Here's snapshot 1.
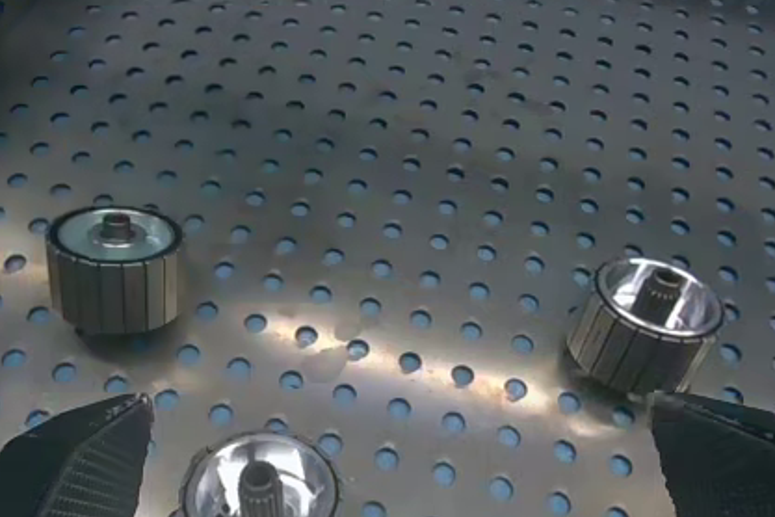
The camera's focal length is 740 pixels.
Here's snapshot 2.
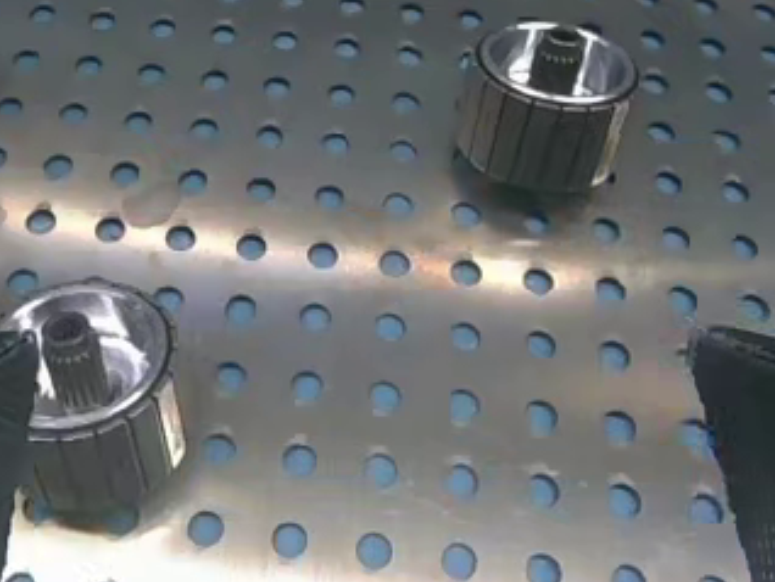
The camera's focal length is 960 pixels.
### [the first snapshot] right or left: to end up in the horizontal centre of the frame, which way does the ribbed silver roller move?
Right

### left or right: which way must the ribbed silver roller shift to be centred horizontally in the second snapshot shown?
Left

